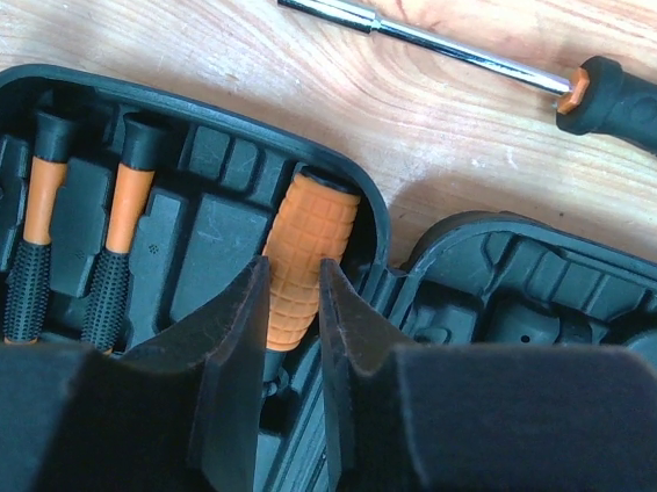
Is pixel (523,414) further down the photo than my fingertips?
yes
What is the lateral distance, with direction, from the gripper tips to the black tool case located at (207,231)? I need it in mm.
left by 32
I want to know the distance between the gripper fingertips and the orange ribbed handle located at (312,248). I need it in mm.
10
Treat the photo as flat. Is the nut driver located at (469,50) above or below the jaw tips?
above
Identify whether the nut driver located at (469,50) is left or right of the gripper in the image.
right
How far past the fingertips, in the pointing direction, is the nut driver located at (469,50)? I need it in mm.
57
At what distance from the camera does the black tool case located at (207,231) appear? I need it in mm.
163
